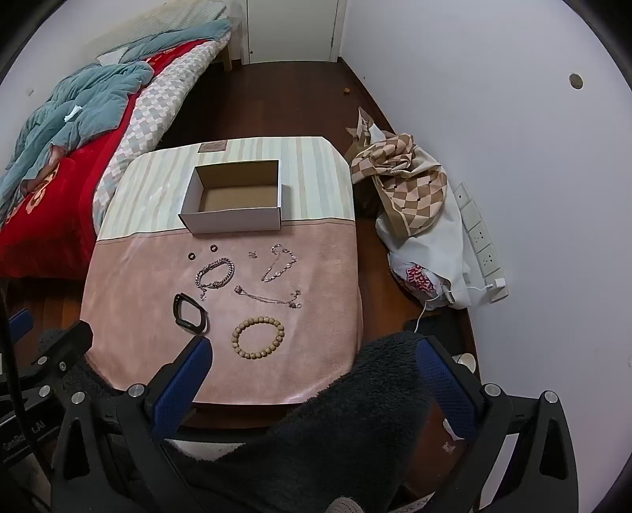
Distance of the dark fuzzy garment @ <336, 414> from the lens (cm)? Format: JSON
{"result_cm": 27.3}
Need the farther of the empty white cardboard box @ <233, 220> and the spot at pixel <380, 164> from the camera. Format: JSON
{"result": "spot at pixel <380, 164>"}
